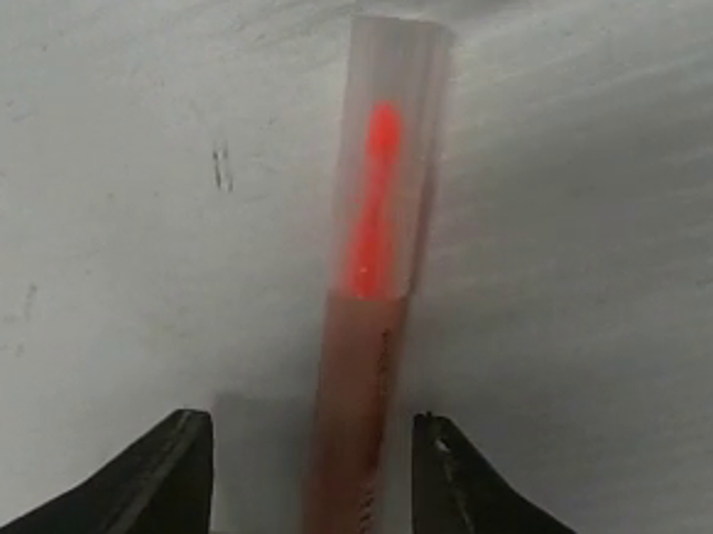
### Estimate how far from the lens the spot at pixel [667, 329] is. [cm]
14.2 cm

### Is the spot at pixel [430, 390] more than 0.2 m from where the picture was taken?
no

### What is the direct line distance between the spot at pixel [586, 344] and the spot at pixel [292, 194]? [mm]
49 mm

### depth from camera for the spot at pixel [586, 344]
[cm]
14.4 cm

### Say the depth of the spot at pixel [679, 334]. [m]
0.142 m

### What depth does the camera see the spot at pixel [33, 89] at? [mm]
148 mm

